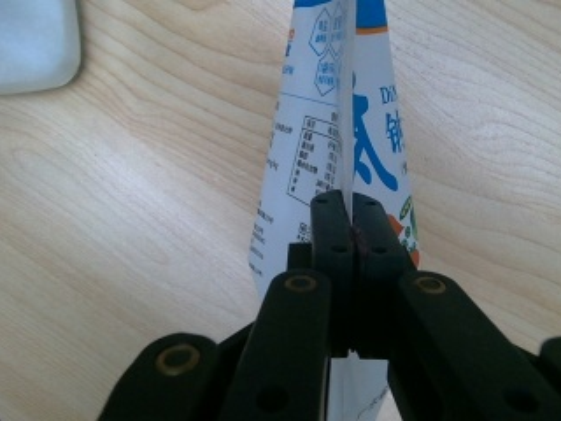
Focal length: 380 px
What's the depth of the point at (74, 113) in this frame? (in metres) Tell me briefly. Looking through the camera, the point at (74, 113) is about 0.213 metres away.
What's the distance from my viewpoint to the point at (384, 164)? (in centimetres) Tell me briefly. In camera coordinates, the point at (384, 164) has a depth of 12.7 centimetres.
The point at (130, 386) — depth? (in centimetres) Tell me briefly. The camera is separated from the point at (130, 386) by 5.3 centimetres.
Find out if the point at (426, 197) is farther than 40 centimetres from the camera Nope
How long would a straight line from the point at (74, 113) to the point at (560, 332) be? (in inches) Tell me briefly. The Euclidean distance from the point at (74, 113) to the point at (560, 332) measures 11.3 inches.
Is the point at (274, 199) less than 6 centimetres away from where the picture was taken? Nope
